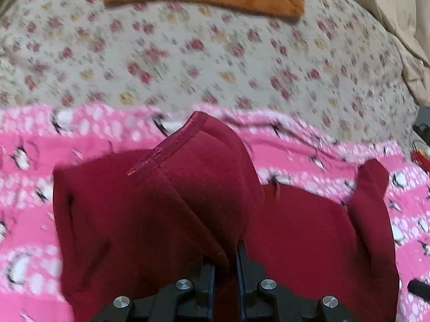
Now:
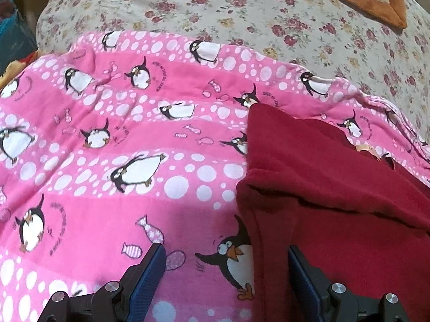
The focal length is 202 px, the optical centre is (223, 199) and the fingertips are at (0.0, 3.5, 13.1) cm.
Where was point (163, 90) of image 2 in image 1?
[40, 168]
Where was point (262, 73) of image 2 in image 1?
[113, 129]
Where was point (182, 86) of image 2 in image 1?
[53, 160]
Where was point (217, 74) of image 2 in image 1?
[76, 141]
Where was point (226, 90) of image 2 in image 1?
[88, 155]
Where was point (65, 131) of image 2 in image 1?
out of view
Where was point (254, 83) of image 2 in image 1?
[109, 141]
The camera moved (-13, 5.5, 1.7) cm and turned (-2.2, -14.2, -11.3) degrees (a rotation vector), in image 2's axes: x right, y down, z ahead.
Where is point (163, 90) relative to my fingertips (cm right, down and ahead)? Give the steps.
Match in image 1: (40, 168)
Lens distortion: too large to triangulate
Depth ≈ 27.0 cm
Right of the camera ≈ -9.3 cm
Down from the camera ≈ -16.9 cm
Offset = (right, down, depth) − fingertips = (-9.3, -16.9, 27.0) − (0.0, 3.5, 13.1) = (-9.3, -20.4, 13.9) cm
Would closing now pinch that exact spot? no
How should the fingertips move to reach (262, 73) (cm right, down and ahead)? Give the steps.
Match in image 1: (113, 129)
Lens distortion: too large to triangulate
Depth ≈ 25.9 cm
Right of the camera ≈ 5.9 cm
Down from the camera ≈ -19.1 cm
Offset = (right, down, depth) − fingertips = (5.9, -19.1, 25.9) − (0.0, 3.5, 13.1) = (5.9, -22.6, 12.8) cm
Would closing now pinch that exact spot? no
